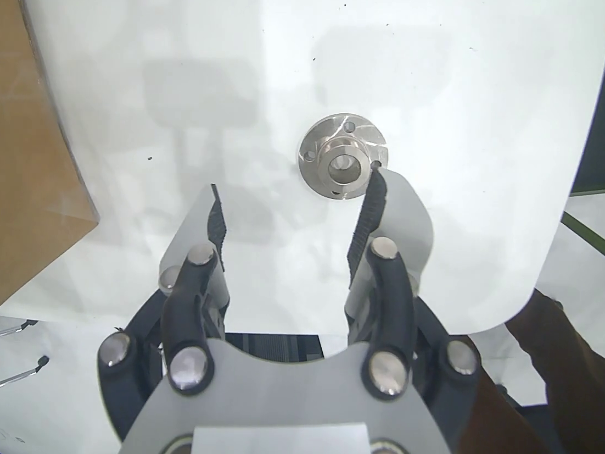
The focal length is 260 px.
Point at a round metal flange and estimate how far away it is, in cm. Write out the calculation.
Location: (339, 150)
Endpoints: (313, 189), (369, 121)
Size in pixels = sqrt((369 - 313)^2 + (189 - 121)^2) = 88 px
Actual size ≈ 5.4 cm
Depth = focal length * actual size / size in pixels = 260 * 5.4 / 88 = 16.0 cm
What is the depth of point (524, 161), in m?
0.155
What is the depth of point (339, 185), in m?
0.156
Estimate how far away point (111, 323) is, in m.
0.290
